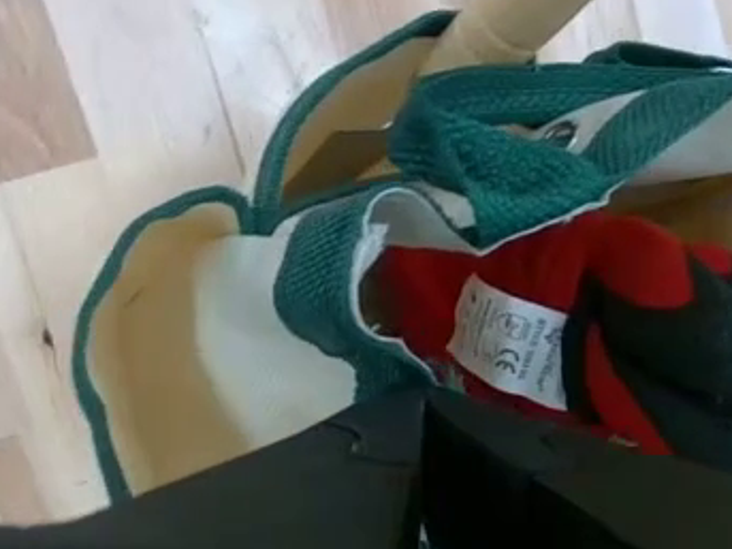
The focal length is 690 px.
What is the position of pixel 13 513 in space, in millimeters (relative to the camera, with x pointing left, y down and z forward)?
(110, 75, 210)

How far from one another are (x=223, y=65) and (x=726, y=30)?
0.223 metres

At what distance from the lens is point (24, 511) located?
0.211 metres

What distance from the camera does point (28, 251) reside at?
0.684 feet

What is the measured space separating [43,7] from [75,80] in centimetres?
2.3

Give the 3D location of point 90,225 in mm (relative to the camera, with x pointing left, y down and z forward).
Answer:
(86, -15, 215)

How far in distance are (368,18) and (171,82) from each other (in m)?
0.073

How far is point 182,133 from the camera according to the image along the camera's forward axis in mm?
224

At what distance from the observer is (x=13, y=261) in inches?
8.16

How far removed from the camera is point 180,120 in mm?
223

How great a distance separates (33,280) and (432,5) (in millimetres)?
167

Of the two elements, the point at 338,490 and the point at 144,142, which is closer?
the point at 338,490

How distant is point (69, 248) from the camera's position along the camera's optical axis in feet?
0.698

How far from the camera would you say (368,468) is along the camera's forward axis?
2.50 inches

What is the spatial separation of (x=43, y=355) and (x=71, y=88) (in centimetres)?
8.3

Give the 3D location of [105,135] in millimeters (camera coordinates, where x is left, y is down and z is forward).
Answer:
(81, -43, 215)

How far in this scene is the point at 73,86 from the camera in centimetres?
21.1

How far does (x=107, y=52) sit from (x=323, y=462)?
0.619 feet

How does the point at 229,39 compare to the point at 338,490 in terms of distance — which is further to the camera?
the point at 229,39

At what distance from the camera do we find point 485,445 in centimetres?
7.2
